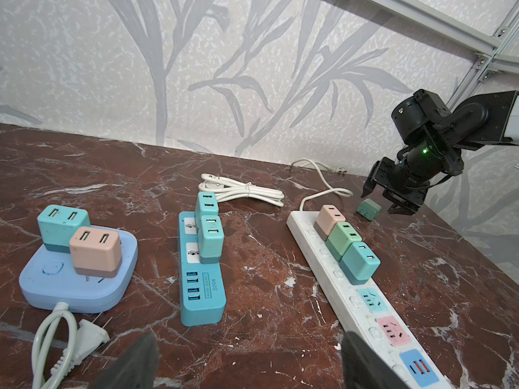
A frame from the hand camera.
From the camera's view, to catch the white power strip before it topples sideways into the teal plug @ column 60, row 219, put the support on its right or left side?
left
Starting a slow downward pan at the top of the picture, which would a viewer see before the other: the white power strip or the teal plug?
the teal plug
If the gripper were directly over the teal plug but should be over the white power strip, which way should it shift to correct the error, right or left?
right
